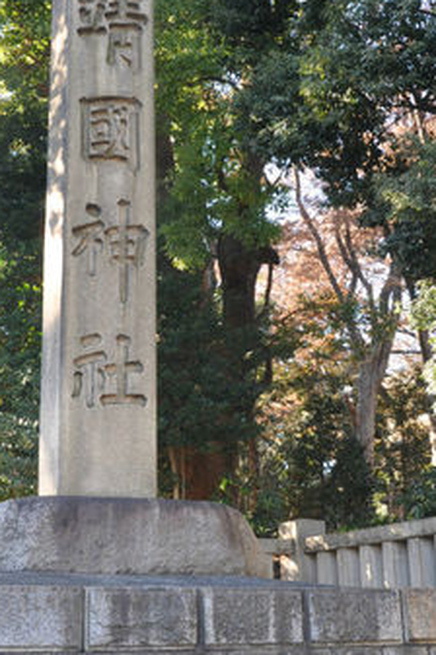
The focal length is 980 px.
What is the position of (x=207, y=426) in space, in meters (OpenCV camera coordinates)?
(-0.14, 1.25, 12.49)

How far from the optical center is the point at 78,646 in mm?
3669

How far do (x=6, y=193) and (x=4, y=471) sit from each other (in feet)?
12.6

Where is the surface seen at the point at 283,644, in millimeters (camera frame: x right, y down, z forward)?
(260, 1273, 4017)

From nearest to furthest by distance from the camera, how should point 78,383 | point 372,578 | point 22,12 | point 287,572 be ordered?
point 78,383 → point 372,578 → point 287,572 → point 22,12

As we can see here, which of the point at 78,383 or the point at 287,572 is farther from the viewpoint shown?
the point at 287,572

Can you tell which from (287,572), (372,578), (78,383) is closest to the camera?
(78,383)

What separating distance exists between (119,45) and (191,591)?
3.19 meters

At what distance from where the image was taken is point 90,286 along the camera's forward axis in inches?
202

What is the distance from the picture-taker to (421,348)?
16991 mm

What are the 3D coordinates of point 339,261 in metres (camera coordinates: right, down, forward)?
(2.29, -1.25, 18.54)

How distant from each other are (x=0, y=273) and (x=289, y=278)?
24.6 feet

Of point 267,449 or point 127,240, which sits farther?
point 267,449

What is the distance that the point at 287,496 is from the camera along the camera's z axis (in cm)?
1451

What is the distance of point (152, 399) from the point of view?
5.06 metres

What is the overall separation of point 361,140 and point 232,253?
4834 millimetres

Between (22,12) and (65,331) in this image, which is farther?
(22,12)

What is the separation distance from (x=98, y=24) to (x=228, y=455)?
28.1 ft

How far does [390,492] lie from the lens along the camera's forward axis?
1677cm

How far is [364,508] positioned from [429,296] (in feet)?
19.6

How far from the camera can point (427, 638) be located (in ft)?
14.1

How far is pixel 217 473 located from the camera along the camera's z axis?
521 inches

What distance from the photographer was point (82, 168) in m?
5.29
